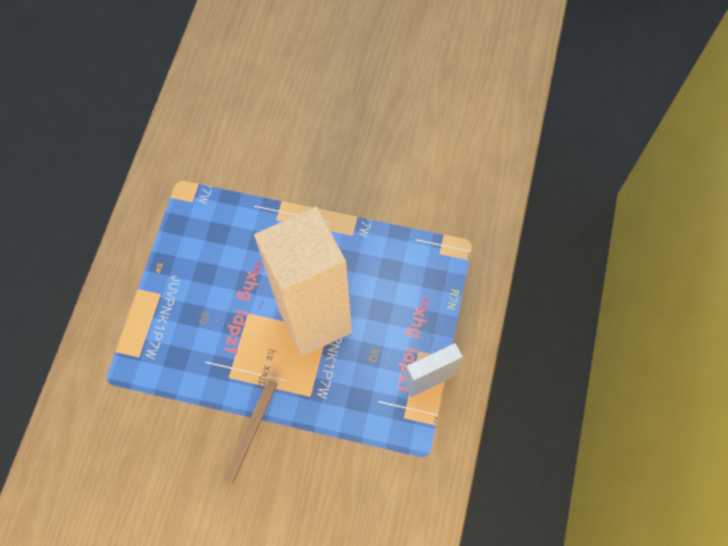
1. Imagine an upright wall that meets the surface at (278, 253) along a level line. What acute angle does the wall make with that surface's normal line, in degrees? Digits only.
0
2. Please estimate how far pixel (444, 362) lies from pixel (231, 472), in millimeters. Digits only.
288
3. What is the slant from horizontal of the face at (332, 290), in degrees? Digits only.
90
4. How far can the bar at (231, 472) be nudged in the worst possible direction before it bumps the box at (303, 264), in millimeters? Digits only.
45
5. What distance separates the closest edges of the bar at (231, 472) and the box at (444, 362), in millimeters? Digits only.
158
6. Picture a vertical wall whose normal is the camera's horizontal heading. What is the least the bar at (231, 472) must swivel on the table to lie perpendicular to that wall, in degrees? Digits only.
23
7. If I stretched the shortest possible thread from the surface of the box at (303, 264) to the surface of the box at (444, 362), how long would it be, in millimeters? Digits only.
94
